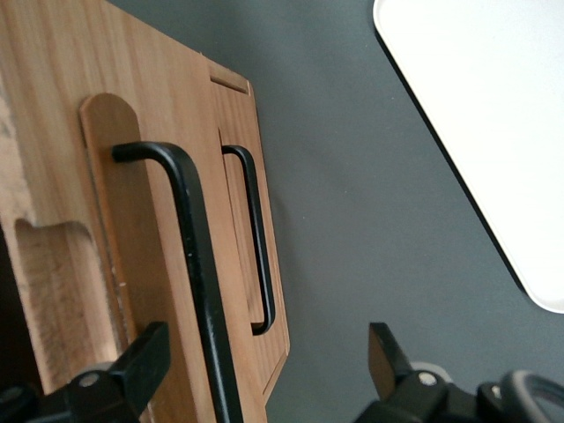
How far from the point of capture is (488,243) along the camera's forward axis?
0.359 metres

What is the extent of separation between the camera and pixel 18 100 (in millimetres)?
119

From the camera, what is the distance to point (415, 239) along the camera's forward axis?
14.96 inches

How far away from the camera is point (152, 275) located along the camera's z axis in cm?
16.9

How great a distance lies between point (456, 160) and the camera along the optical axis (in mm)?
353

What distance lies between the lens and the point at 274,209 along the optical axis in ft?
1.380

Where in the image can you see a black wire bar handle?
(195,263)

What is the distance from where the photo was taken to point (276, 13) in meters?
0.375

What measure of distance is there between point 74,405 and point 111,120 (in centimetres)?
11.9

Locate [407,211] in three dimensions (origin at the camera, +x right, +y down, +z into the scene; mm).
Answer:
(135, -1, 377)

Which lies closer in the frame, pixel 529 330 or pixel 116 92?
pixel 116 92

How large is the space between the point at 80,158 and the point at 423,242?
1.122ft

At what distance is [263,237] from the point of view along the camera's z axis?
29.6 centimetres

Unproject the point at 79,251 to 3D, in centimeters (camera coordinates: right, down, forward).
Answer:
(-8.5, 1.6, 13.8)

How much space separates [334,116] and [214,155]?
0.556ft

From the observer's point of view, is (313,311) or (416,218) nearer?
(416,218)

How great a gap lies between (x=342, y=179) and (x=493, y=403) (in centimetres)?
31.7
